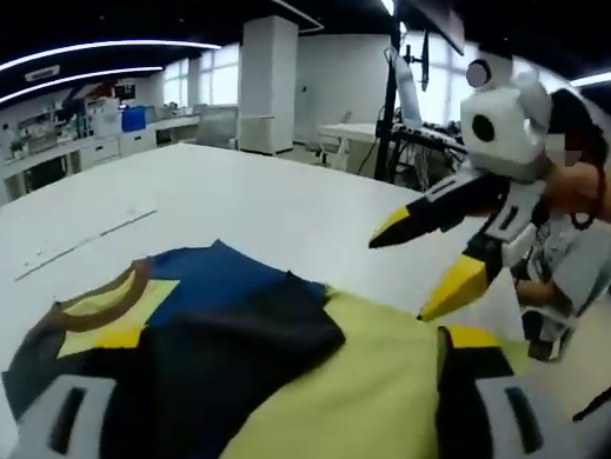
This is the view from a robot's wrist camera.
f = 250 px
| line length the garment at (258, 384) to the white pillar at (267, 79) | 171.1 inches. |
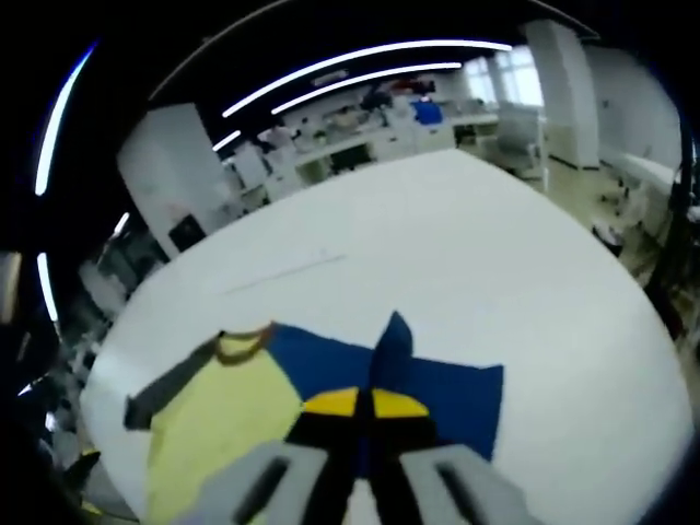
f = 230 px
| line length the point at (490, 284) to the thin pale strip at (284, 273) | 14.1 inches. |
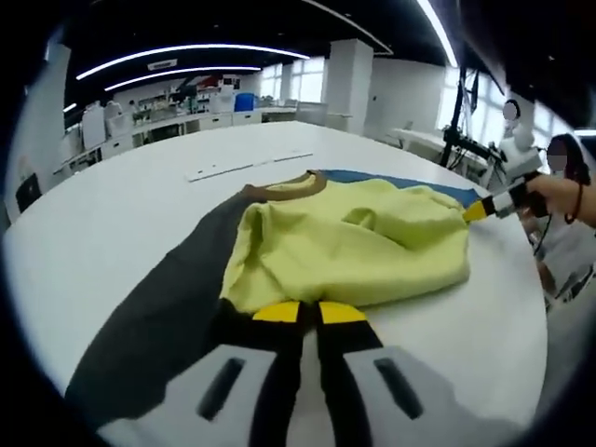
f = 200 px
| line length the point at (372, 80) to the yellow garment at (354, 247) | 207.4 inches. |
